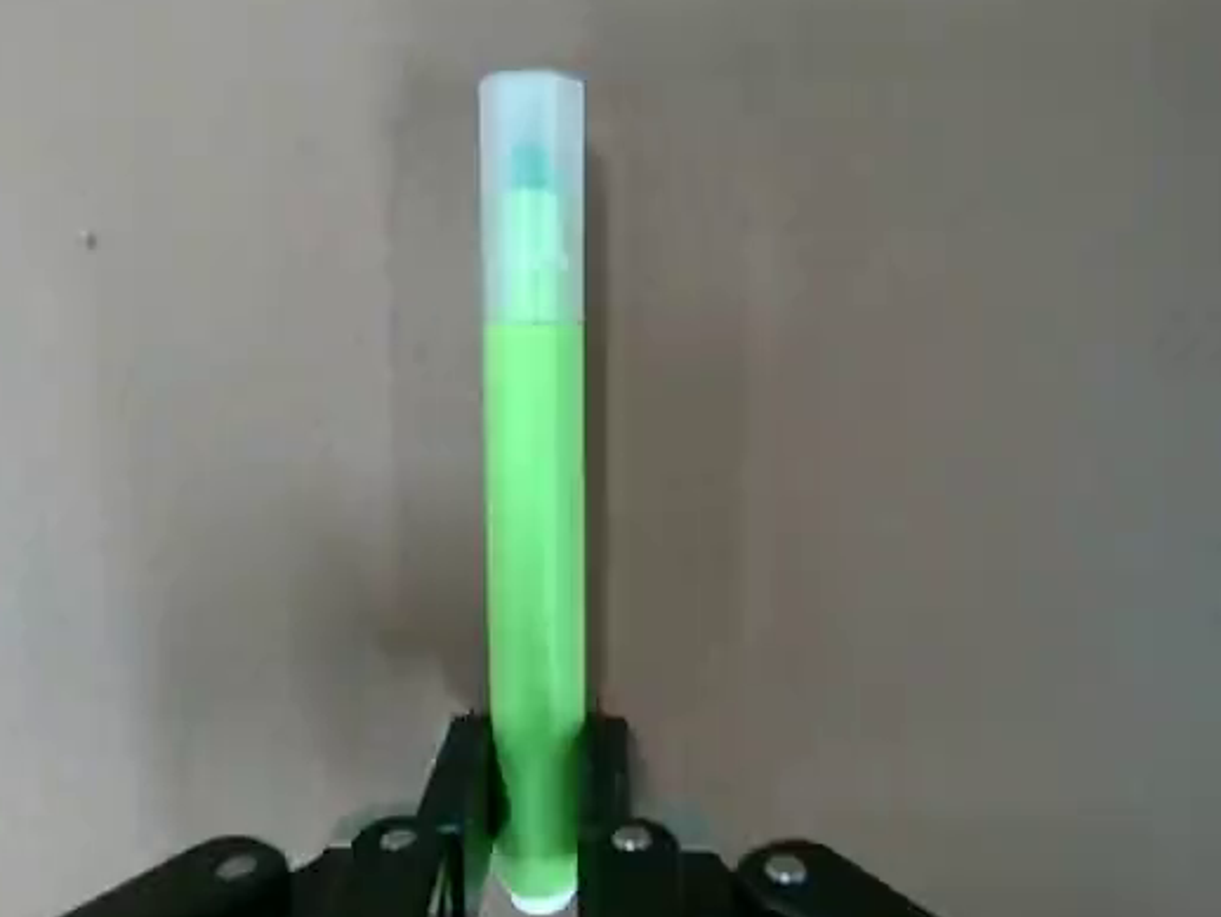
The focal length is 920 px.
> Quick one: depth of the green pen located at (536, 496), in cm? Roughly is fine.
13 centimetres.
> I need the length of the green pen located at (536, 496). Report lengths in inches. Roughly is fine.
5 inches.
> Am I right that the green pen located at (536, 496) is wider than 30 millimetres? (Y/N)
N.
